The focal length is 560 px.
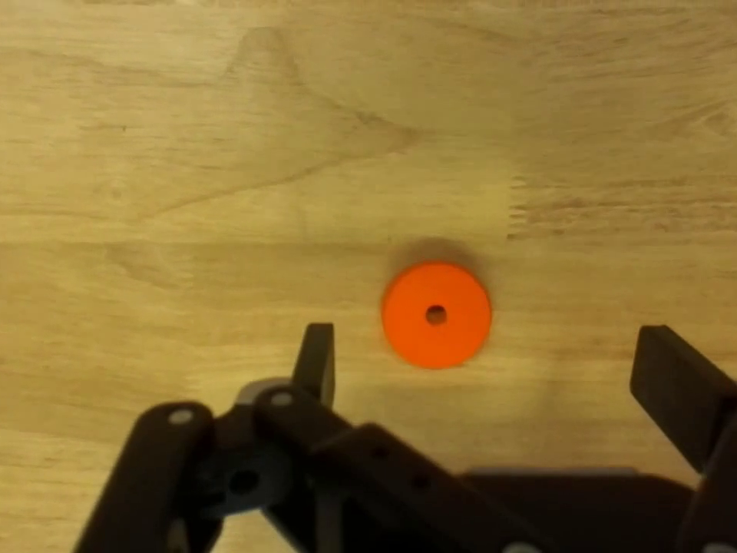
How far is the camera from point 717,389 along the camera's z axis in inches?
4.86

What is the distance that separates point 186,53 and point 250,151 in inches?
1.45

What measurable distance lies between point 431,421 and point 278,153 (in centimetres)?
10.8

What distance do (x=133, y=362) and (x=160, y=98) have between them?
9.1cm

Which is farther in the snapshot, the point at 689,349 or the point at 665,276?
the point at 665,276

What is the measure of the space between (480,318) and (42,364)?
15.3 cm

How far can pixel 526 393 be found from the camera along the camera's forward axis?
20.2 cm

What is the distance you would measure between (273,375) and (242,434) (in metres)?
0.089

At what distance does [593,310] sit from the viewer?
19.8 cm

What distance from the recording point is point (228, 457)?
11.0 cm

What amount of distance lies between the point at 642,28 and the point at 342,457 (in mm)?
174

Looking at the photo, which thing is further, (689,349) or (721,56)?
(721,56)

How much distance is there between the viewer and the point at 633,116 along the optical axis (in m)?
0.189

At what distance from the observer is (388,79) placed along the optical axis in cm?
18.7

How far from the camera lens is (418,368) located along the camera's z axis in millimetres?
200

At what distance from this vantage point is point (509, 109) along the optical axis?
18.9cm

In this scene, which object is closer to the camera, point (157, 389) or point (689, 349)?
point (689, 349)

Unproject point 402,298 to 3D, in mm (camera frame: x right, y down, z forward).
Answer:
(11, 7, 188)

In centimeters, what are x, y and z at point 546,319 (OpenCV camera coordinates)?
(6.3, 1.5, 19.9)

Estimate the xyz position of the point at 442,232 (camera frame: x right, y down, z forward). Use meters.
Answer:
(0.026, -0.015, 0.194)

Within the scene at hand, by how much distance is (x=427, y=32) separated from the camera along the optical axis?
0.607 ft
